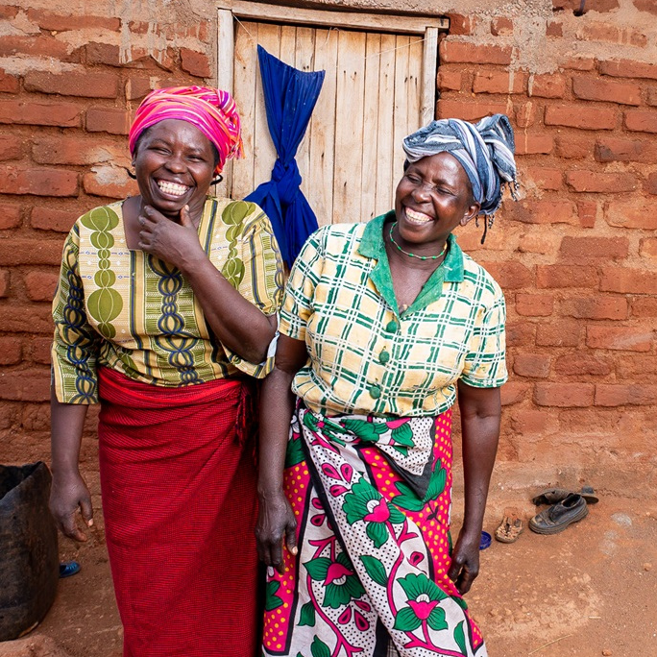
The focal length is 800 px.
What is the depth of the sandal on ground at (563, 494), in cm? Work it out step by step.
Edge pixels: (531, 501), (599, 499)
Physical size ≈ 30.6 cm
Apparent size = √((599 − 531)² + (501 − 499)²) = 68 px
Depth = focal length × physical size ÷ apparent size = 800 × 30.6 ÷ 68 = 360.0 cm
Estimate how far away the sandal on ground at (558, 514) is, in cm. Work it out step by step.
Edge pixels: (533, 531), (586, 499)
Physical size ≈ 26.9 cm
Apparent size = √((586 − 533)² + (531 − 499)²) = 62 px
Depth = focal length × physical size ÷ apparent size = 800 × 26.9 ÷ 62 = 347.1 cm
